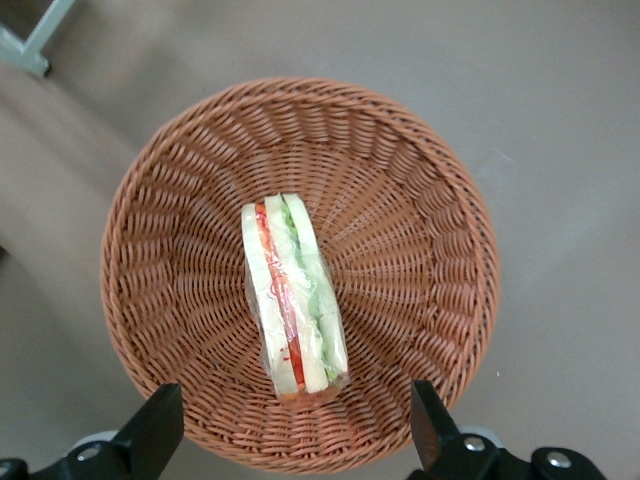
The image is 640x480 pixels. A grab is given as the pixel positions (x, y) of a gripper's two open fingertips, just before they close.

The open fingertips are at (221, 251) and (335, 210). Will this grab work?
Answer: No

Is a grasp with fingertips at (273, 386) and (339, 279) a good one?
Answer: No

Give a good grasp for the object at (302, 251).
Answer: [[245, 351], [368, 316]]

